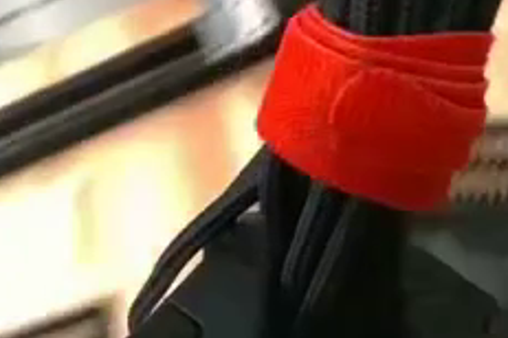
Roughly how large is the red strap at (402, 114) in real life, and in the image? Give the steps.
Actual size ≈ 2.5 cm
Edges: (265, 93), (485, 127)
Apparent size = sqrt((485 - 265)^2 + (127 - 93)^2) = 223 px
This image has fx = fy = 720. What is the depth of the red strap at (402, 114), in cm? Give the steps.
Depth = focal length * actual size / apparent size = 720 * 2.5 / 223 = 8.1 cm
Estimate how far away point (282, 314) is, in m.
0.08
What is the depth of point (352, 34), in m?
0.08
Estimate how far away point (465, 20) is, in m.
0.08
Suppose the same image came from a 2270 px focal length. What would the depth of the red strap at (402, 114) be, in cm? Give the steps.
Depth = focal length * actual size / apparent size = 2270 * 2.5 / 223 = 25.4 cm
